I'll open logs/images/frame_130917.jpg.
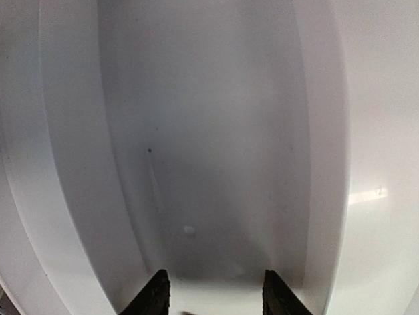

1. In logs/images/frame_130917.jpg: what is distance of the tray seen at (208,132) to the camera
Roughly 80 millimeters.
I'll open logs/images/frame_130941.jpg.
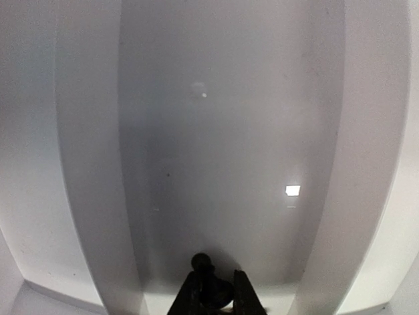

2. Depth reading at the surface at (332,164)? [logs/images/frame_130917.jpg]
Roughly 74 millimeters.
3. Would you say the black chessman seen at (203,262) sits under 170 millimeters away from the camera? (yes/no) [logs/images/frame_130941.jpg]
Yes.
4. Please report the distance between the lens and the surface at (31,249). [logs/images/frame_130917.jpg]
Roughly 120 millimeters.
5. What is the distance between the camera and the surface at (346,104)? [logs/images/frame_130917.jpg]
Roughly 68 millimeters.
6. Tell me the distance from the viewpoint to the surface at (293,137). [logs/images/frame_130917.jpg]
Roughly 75 millimeters.
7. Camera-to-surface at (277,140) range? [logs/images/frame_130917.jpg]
Roughly 76 millimeters.
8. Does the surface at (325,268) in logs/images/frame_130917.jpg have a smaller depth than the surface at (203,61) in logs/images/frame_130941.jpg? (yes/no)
No.
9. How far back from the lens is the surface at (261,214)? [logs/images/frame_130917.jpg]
Roughly 84 millimeters.
